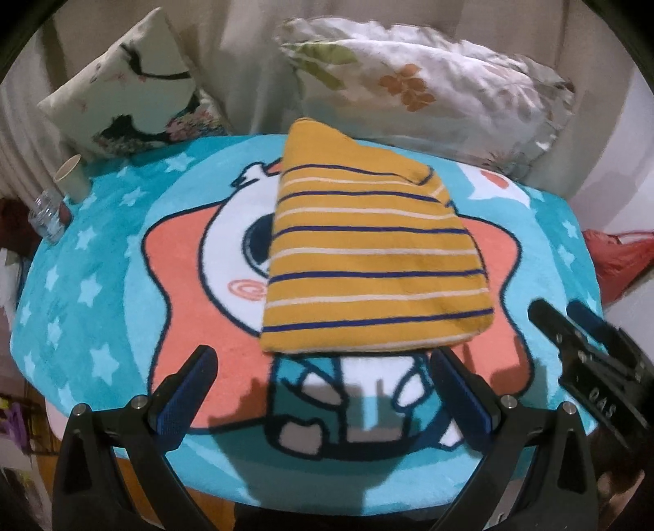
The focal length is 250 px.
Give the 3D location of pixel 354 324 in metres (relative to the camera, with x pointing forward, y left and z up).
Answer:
(0.201, -0.025, -0.042)

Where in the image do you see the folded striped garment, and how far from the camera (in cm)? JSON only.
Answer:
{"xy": [372, 261], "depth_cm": 21.7}

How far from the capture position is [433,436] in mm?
191

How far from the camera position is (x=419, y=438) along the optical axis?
0.191 m

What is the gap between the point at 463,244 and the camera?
214mm

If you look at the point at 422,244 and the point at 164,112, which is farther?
the point at 164,112

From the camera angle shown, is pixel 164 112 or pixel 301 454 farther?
pixel 164 112

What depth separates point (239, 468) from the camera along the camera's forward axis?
0.172 metres

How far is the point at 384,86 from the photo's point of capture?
27.7 centimetres

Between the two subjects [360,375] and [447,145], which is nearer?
[360,375]

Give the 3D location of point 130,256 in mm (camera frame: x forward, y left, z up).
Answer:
(271, 267, 23)

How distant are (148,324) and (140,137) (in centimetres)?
34.3

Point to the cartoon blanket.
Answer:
[97, 261]

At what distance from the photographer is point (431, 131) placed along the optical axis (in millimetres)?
333

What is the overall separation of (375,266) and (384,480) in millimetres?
205

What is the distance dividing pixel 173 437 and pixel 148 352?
0.210 metres

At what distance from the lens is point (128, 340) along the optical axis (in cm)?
22.0

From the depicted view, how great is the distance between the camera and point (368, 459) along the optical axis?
182 mm

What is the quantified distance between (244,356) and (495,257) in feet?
1.094
